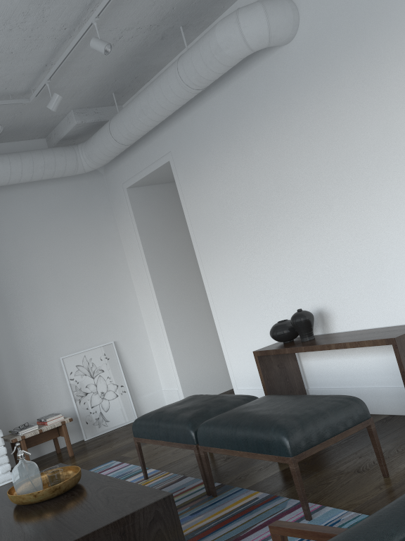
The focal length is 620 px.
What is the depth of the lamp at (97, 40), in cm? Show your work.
Opposite edges: (92, 21), (109, 53)
Physical size ≈ 24.5 cm
Apparent size = √((109 − 92)² + (53 − 21)²) = 36 px
Distance from the camera = focal length × physical size / apparent size = 620 × 24.5 / 36 = 421.9 cm
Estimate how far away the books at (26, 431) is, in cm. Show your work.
Opposite edges: (9, 432), (38, 429)
Physical size ≈ 27.4 cm
Apparent size = √((38 − 9)² + (432 − 429)²) = 29 px
Distance from the camera = focal length × physical size / apparent size = 620 × 27.4 / 29 = 585.8 cm
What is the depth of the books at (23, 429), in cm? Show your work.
Opposite edges: (10, 433), (36, 424)
Physical size ≈ 25.8 cm
Apparent size = √((36 − 10)² + (433 − 424)²) = 28 px
Distance from the camera = focal length × physical size / apparent size = 620 × 25.8 / 28 = 571.3 cm
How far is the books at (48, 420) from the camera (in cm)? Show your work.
Opposite edges: (36, 423), (62, 415)
Physical size ≈ 26.1 cm
Apparent size = √((62 − 36)² + (423 − 415)²) = 27 px
Distance from the camera = focal length × physical size / apparent size = 620 × 26.1 / 27 = 599.3 cm
